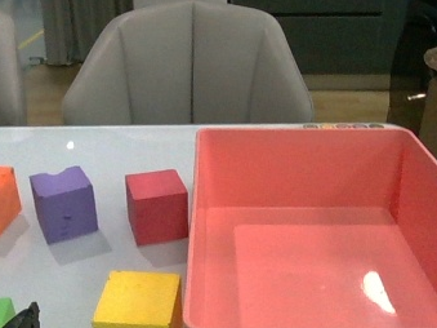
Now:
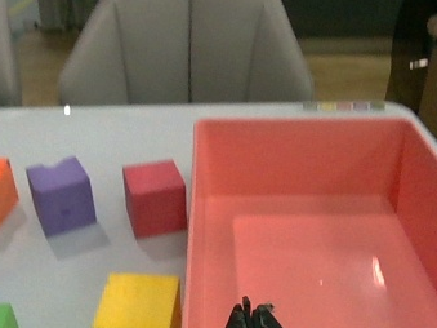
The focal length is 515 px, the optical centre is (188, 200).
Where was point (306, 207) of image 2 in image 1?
[306, 217]
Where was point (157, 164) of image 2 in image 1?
[160, 173]
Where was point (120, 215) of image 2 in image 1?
[122, 223]
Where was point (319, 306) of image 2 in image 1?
[320, 309]
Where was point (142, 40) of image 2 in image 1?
[146, 64]
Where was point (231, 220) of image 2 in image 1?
[232, 227]
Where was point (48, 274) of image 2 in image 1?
[49, 278]
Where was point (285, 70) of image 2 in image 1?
[285, 93]
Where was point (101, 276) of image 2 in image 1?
[101, 281]
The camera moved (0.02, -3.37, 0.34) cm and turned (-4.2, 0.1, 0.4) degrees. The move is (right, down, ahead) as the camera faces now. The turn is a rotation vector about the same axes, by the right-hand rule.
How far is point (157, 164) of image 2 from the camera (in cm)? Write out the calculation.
In image 1: (160, 173)
Lens distortion: small
With the camera's turn undone = (160, 173) rotated by (4.2, -0.1, -0.4) degrees = (159, 135)
Shift in y = 135 − 164 = -29 px
Pixels from centre = 135 − 200 = -65 px
Depth = (focal length × move down − pixels from centre × move ahead) / shift = (515 × (-3.37) − (-65) × 0.34) / (-29) = (-1735.55 − (-22.1)) / (-29) = -1713.45 / (-29) = 59.1 cm
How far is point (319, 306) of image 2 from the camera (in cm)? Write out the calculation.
In image 1: (320, 309)
Lens distortion: small
With the camera's turn undone = (320, 309) rotated by (4.2, -0.1, -0.4) degrees = (318, 269)
Shift in y = 269 − 306 = -37 px
Pixels from centre = 269 − 200 = 69 px
Depth = (focal length × move down − pixels from centre × move ahead) / shift = (515 × (-3.37) − 69 × 0.34) / (-37) = (-1735.55 − 23.46) / (-37) = -1759.01 / (-37) = 47.5 cm
